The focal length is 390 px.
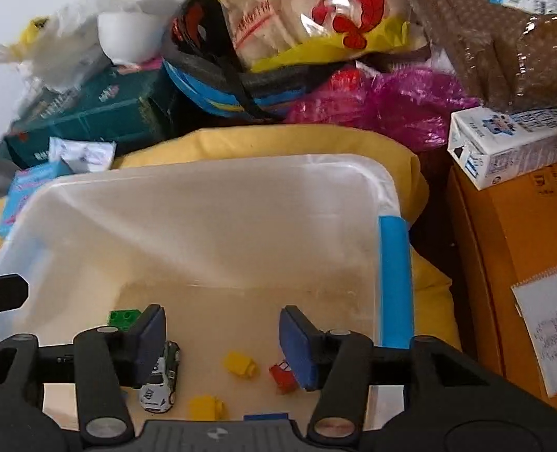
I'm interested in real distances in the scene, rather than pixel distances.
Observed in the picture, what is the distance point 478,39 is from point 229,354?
29.4 centimetres

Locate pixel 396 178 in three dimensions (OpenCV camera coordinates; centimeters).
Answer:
(9.1, -3.6, 28.9)

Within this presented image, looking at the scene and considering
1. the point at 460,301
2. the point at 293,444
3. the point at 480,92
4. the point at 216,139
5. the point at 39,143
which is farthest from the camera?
the point at 39,143

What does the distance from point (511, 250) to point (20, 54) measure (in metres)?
0.548

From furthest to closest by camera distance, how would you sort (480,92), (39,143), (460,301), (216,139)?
(39,143)
(216,139)
(460,301)
(480,92)

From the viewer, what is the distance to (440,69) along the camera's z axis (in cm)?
34.1

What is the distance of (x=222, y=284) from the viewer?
33.5cm

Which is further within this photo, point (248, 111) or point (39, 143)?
point (39, 143)

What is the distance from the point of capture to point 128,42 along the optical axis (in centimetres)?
43.1

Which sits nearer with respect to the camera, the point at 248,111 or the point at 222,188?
the point at 222,188

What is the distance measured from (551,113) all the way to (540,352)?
176 millimetres

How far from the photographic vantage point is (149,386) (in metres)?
0.275

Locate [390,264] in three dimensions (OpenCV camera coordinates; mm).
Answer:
(51, 17, 171)

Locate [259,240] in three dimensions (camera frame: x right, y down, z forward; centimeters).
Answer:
(-1.4, 1.1, 28.6)

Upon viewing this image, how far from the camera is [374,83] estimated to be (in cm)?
36.1

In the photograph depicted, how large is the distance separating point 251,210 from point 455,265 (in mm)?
189

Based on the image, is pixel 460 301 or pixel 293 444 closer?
pixel 293 444

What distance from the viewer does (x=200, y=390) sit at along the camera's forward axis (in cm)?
28.3

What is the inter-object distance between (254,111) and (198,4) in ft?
0.555

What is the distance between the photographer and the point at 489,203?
9.75 inches

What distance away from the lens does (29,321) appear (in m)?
0.241

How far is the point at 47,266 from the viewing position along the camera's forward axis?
10.42 inches

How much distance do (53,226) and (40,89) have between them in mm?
332
